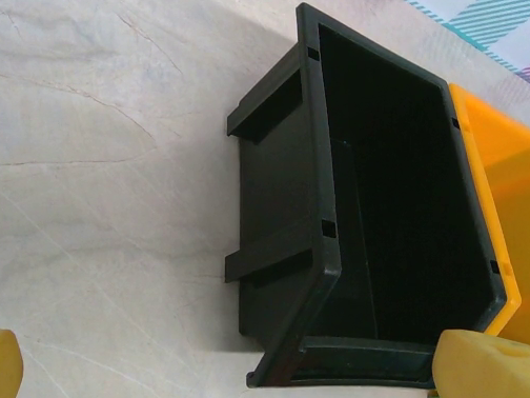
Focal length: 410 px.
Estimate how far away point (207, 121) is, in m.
0.254
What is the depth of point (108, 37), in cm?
24.0
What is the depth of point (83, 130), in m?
0.210
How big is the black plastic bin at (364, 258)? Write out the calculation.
True size ≈ 18.0 cm
Edges: (365, 383), (367, 39)
Size in pixels = √((367 − 365)² + (383 − 39)²) = 344 px
